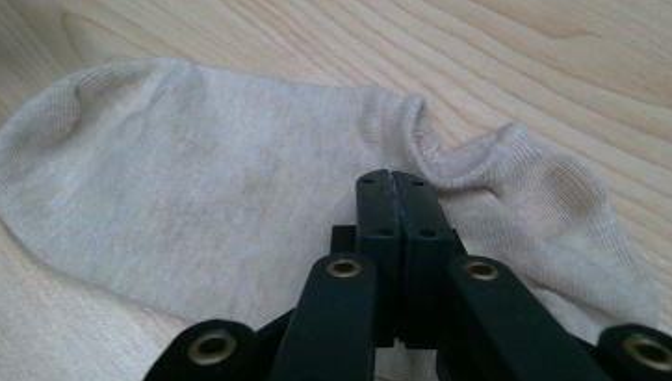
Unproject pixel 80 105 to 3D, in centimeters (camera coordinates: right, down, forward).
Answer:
(-7.7, -2.6, 12.5)

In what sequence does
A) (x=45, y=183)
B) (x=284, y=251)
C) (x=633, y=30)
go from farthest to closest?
(x=633, y=30), (x=45, y=183), (x=284, y=251)

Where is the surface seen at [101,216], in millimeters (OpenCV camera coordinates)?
(-63, 7, 111)

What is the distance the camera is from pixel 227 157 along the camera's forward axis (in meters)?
0.12

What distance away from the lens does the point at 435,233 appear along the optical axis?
74 mm

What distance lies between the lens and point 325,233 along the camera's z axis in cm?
9.7

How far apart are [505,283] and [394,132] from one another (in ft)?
0.18

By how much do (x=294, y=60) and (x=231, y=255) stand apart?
0.08 m

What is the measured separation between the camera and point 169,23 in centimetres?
15.2

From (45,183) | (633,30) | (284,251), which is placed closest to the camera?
(284,251)

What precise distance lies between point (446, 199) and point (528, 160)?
2.5 cm

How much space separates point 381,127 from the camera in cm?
11.3

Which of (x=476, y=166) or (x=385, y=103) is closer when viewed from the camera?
(x=476, y=166)

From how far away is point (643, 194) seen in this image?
0.380 feet

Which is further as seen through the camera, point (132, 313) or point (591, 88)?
point (591, 88)

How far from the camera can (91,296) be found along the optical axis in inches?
4.25

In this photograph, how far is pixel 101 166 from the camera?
0.11 metres

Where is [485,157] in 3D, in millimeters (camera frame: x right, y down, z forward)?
(38, -9, 101)

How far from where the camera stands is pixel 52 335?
0.342ft

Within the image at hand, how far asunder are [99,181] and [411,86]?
0.10 m

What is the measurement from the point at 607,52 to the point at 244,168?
5.31 inches

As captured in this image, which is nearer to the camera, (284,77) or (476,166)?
(476,166)

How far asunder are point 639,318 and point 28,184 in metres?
0.16
